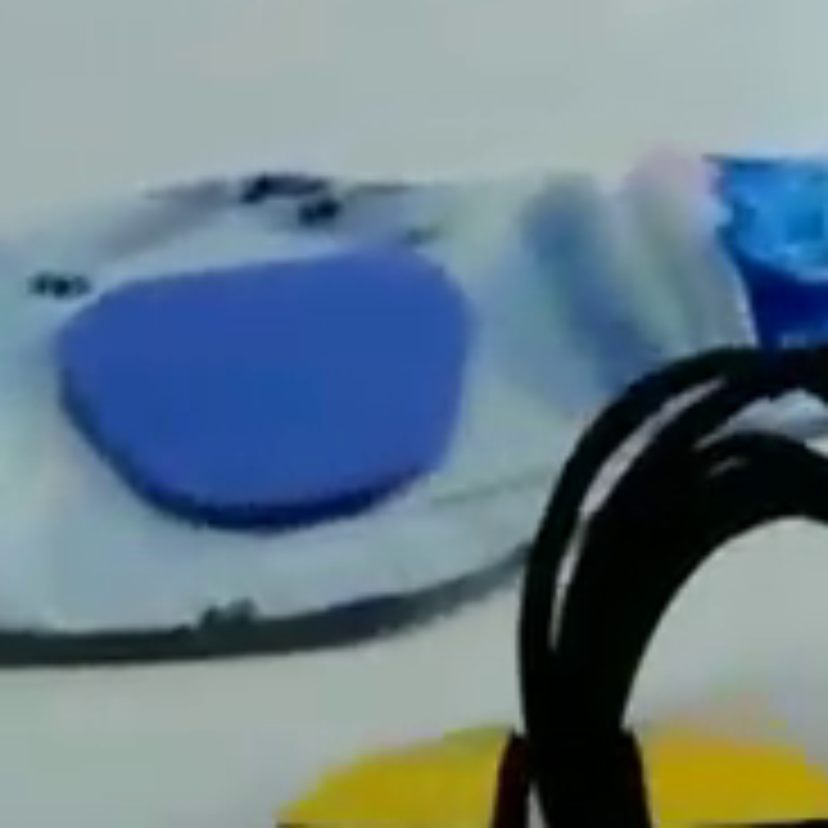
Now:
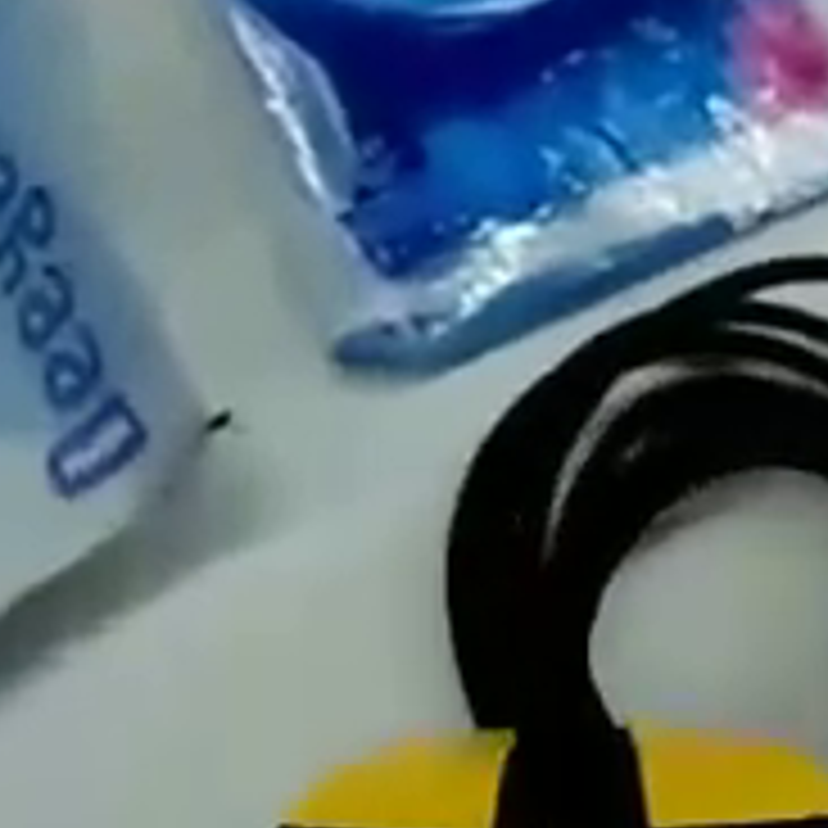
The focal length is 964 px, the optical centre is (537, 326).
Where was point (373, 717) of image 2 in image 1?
[744, 601]
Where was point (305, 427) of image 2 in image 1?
hidden
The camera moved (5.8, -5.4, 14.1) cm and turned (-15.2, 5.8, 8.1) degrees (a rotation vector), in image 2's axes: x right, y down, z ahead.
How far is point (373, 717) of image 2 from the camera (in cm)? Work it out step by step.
Same point in image 1: (744, 601)
Lens distortion: too large to triangulate
Depth ~ 12.4 cm
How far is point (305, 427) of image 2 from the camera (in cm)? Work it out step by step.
Same point in image 1: hidden, so can't triangulate
Depth ~ 13.6 cm
